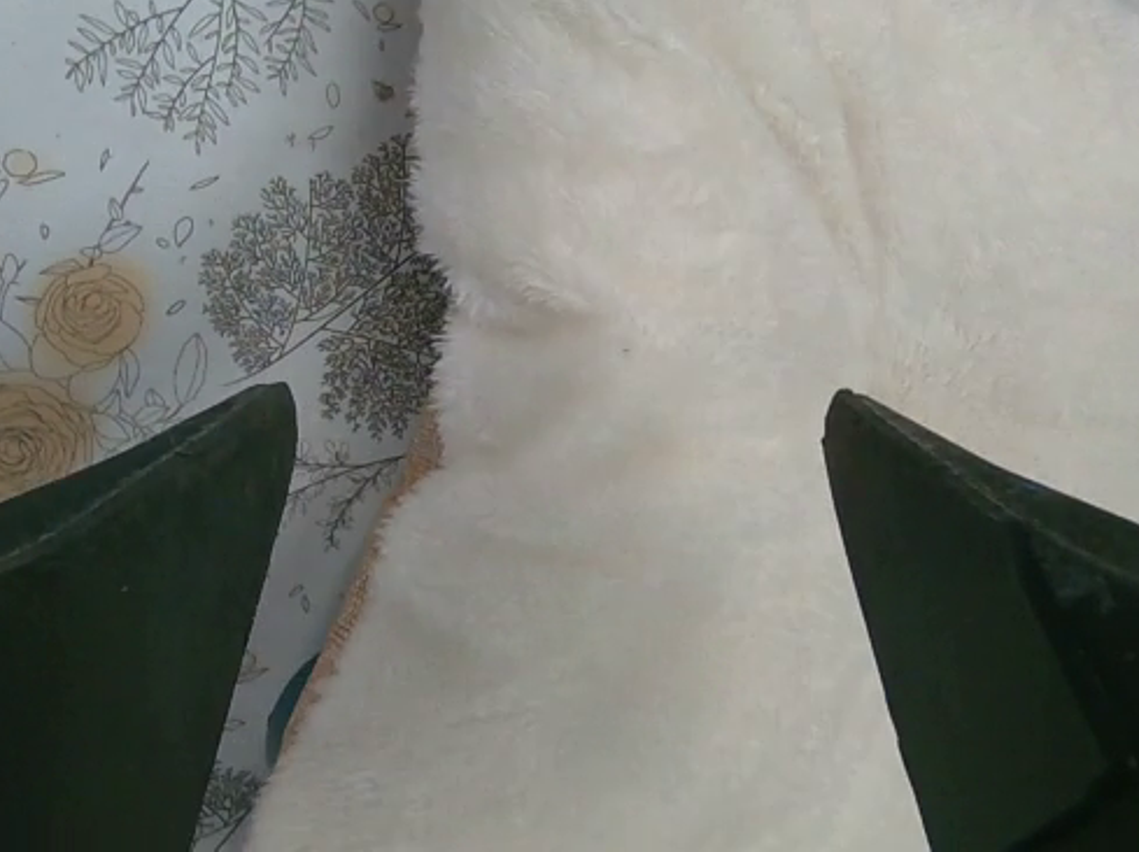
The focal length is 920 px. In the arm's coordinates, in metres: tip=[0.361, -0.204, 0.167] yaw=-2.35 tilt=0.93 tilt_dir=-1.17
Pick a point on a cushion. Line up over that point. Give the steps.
Cushion: pixel (774, 317)
Spot straight below the gripper: (444, 372)
Error right in the picture ≈ 0.075 m
Error up in the picture ≈ 0.011 m
Picture right, in the arm's axes = (cos(yaw), sin(yaw)) = (cos(-2.35), sin(-2.35)) = (-0.703, -0.711)
Picture up, in the arm's axes = (-sin(yaw), cos(yaw)) = (0.711, -0.703)
Move = error right * picture right + error up * picture up = 0.075 * (-0.703, -0.711) + 0.011 * (0.711, -0.703) = (-0.045, -0.061) m
Target = tip + move = (0.361, -0.204) + (-0.045, -0.061) = (0.316, -0.265) m
Distance to move = sqrt((-0.045)^2 + (-0.061)^2) = 0.076 m
Lined up before the move (within 0.02 m)? 0.076 >= 0.02, so no
